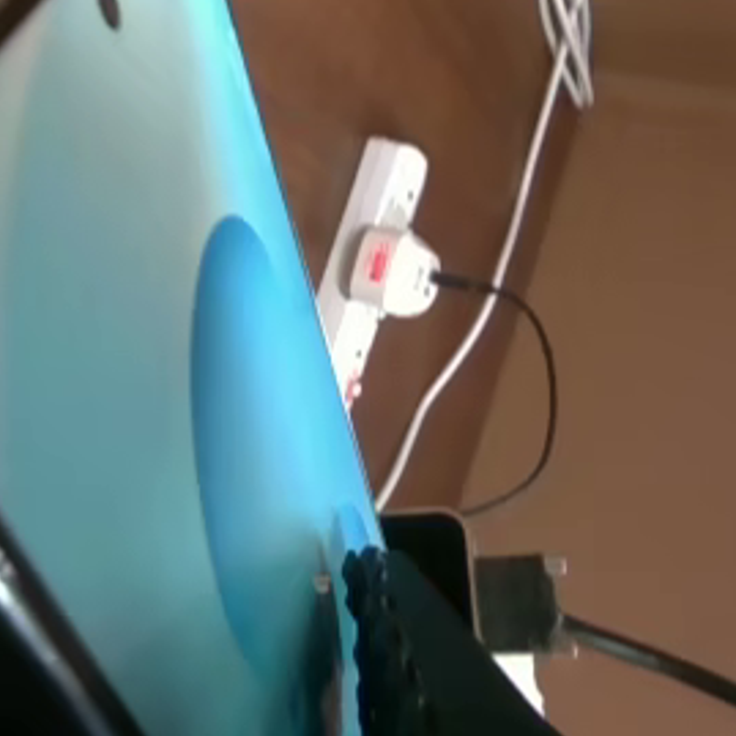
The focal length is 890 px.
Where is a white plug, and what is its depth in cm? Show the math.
Position in the image: (392, 258)
Edges: (387, 312), (403, 232)
Apparent size = sqrt((403 - 387)^2 + (312 - 232)^2) = 82 px
Physical size ≈ 4.8 cm
Depth = focal length * physical size / apparent size = 890 * 4.8 / 82 = 52.1 cm
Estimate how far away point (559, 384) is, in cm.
87.0
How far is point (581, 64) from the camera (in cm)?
80.1
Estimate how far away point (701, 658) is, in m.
0.768
